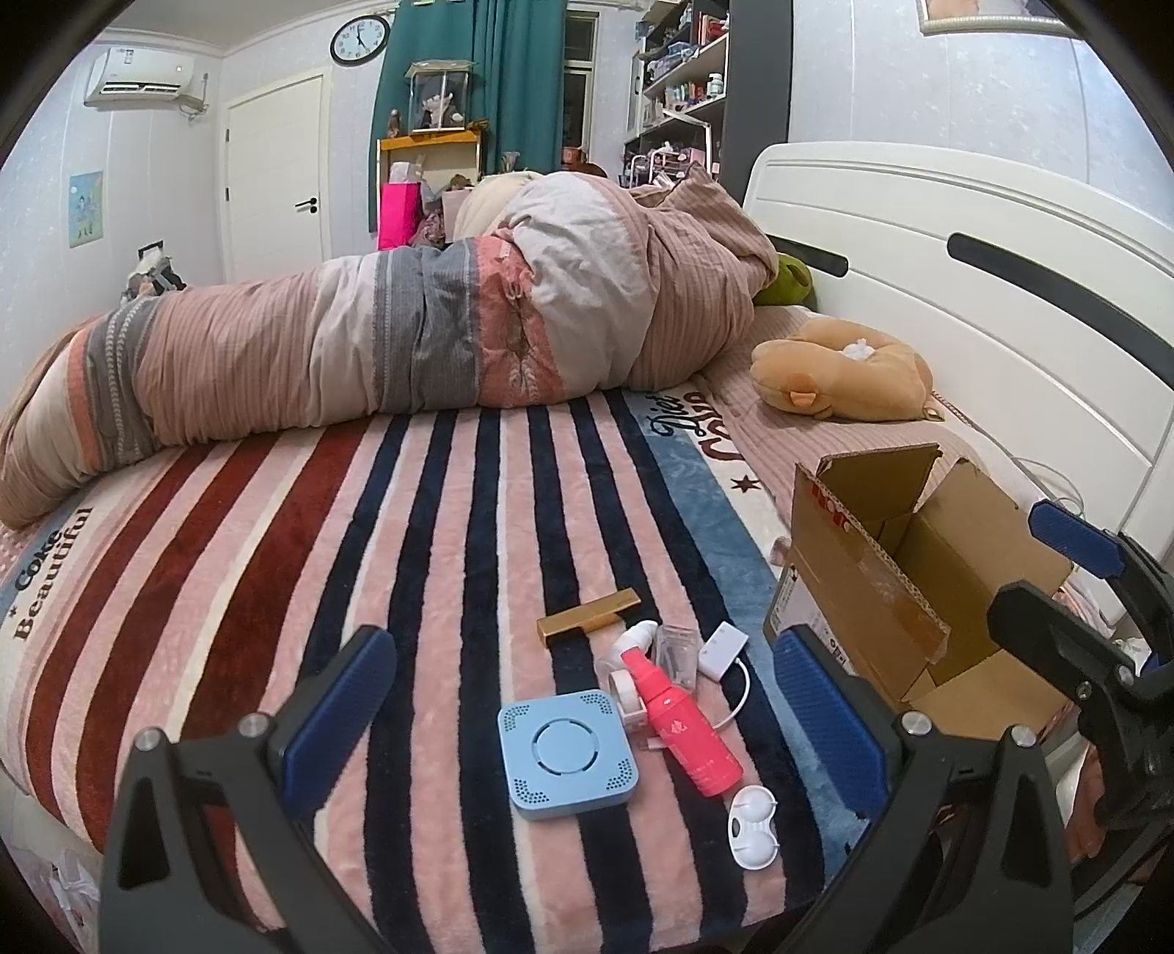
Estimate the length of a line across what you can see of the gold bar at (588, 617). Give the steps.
Actual size ≈ 8.9 cm
Edges: (538, 635), (640, 599)
Size in pixels = sqrt((640 - 538)^2 + (635 - 599)^2) = 108 px
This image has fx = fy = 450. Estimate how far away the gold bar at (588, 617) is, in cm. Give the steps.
Depth = focal length * actual size / size in pixels = 450 * 8.9 / 108 = 37.1 cm
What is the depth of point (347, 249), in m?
2.368
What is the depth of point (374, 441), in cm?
58.2
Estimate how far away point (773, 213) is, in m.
1.077
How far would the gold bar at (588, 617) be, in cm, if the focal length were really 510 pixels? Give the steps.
Depth = focal length * actual size / size in pixels = 510 * 8.9 / 108 = 42.0 cm
